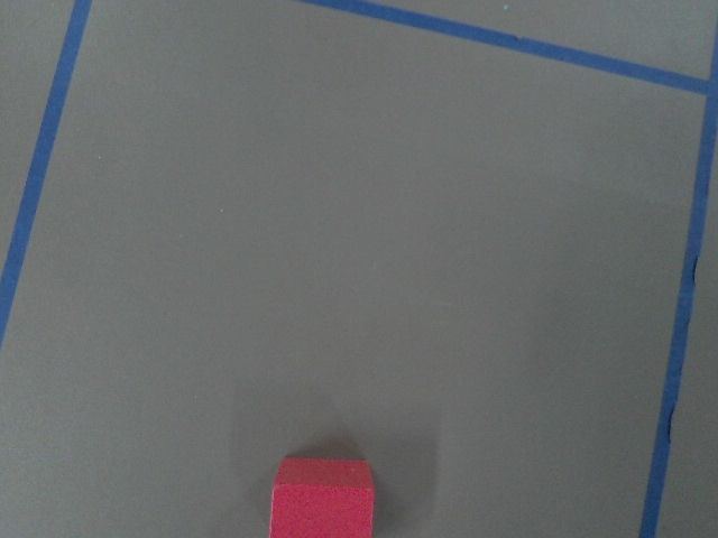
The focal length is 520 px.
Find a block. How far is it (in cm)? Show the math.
Pixel: (322, 498)
Edge pixels: (273, 497), (373, 500)
Apparent span = √((373 - 273)² + (500 - 497)²) = 100 px
Actual span ≈ 4.9 cm
Depth = focal length × actual span / apparent span = 520 × 4.9 / 100 = 25.5 cm
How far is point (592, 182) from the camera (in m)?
0.33
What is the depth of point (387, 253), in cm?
32.0
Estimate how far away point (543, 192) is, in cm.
32.7
